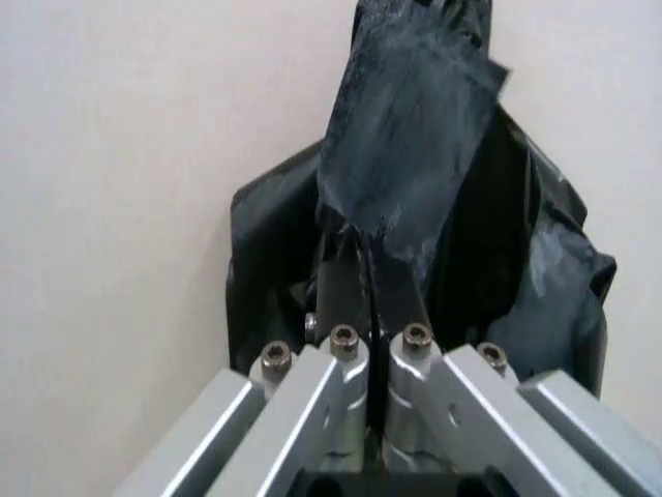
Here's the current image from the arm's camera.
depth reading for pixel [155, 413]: 26 cm
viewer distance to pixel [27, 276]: 21 cm
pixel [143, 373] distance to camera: 25 cm
